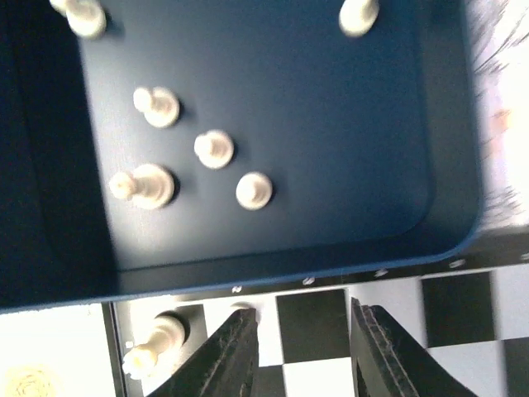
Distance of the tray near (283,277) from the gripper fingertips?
0.9 in
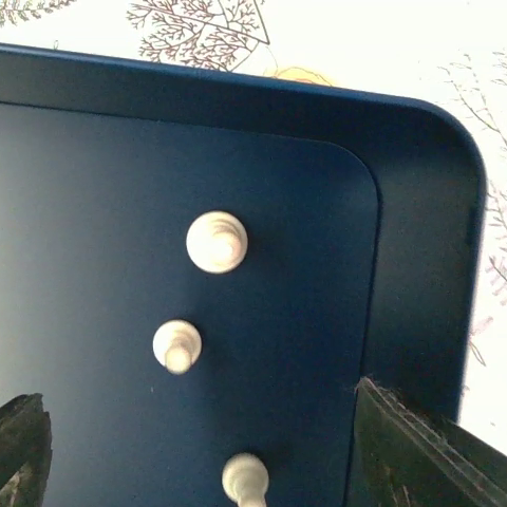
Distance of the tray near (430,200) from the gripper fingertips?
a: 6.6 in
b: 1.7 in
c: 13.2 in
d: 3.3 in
d
